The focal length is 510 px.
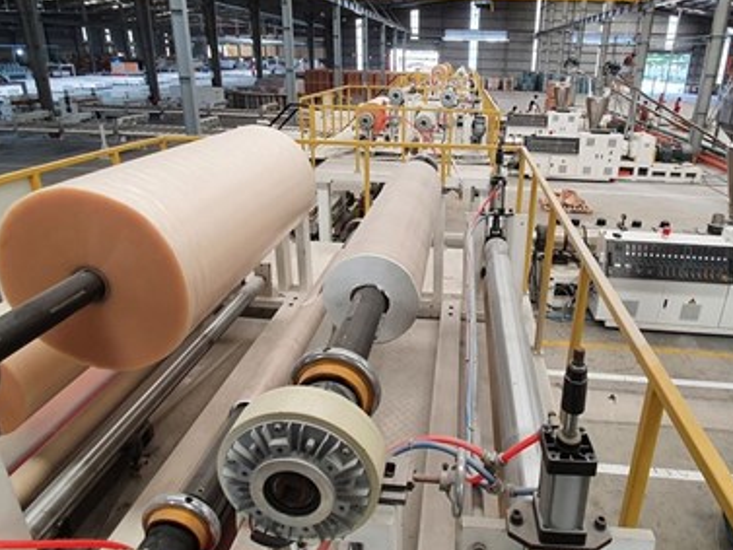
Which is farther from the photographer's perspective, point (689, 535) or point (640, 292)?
point (640, 292)

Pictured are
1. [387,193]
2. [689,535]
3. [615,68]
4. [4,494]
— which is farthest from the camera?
[615,68]

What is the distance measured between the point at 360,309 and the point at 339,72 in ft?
73.2

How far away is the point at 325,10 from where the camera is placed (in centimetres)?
3117

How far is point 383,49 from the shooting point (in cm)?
3505

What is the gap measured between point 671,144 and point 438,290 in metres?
14.6

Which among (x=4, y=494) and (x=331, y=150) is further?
(x=331, y=150)

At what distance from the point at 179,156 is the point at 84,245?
59 centimetres

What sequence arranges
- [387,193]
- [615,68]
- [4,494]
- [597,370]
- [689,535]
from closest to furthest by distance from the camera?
[4,494]
[387,193]
[689,535]
[597,370]
[615,68]

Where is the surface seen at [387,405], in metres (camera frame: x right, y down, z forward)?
(0.14, 0.69, 2.89)

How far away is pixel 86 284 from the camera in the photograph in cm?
187

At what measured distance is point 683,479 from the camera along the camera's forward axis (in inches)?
169

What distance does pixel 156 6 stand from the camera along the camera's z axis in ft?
103

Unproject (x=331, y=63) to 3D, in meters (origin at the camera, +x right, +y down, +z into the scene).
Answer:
(-2.40, -15.34, 35.72)

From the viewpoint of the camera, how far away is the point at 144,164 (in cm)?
217

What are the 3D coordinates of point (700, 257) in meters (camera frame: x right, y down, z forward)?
(3.99, -0.21, 5.66)

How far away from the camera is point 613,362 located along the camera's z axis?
228 inches

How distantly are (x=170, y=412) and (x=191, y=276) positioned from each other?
5.15ft

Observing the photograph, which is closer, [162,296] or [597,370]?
[162,296]

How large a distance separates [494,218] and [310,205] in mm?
1515

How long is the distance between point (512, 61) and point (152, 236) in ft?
128

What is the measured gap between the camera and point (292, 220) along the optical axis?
2975 mm

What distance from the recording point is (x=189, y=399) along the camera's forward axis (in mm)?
3263
